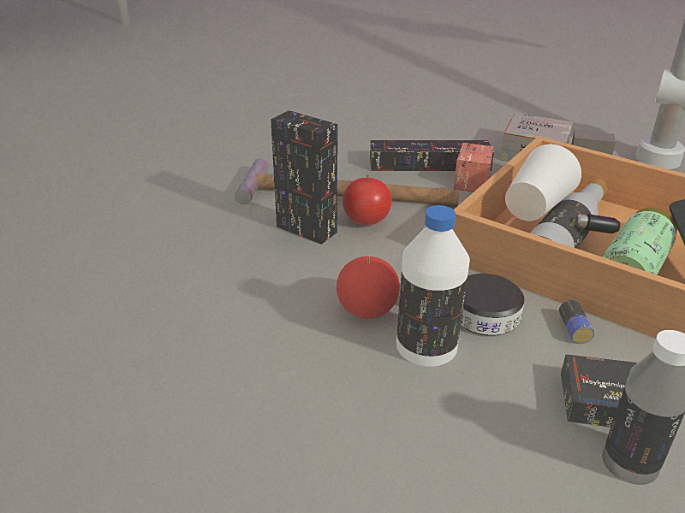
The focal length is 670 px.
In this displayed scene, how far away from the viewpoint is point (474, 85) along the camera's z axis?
148.8 cm

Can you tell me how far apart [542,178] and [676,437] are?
362 millimetres

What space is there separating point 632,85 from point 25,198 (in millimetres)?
1259

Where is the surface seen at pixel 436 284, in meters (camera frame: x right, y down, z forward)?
(0.095, 0.028, 0.678)

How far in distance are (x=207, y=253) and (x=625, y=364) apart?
21.41 inches

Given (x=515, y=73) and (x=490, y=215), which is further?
(x=515, y=73)

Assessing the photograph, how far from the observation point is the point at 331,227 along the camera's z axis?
95.1 cm

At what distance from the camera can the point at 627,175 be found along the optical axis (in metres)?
1.010

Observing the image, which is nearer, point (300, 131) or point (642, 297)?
point (642, 297)

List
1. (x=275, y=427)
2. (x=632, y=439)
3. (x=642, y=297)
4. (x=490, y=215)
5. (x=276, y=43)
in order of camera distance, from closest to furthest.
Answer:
(x=632, y=439) → (x=275, y=427) → (x=642, y=297) → (x=490, y=215) → (x=276, y=43)

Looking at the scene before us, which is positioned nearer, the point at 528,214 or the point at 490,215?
the point at 528,214

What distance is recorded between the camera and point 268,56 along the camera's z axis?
64.81 inches

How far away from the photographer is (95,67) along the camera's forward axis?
1561mm

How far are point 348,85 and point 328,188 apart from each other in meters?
0.636

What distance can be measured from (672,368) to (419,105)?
0.933 meters

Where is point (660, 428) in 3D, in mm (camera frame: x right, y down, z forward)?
(272, 147, 572)

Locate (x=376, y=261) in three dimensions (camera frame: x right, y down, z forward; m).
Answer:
(0.040, 0.006, 0.789)

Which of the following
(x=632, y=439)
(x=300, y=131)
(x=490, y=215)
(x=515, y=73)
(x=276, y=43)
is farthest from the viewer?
(x=276, y=43)

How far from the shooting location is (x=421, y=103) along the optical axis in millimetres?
1391

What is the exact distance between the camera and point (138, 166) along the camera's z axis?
44.97 inches

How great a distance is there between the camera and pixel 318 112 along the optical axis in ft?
4.423

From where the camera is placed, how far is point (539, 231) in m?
0.863

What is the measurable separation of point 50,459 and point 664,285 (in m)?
0.666
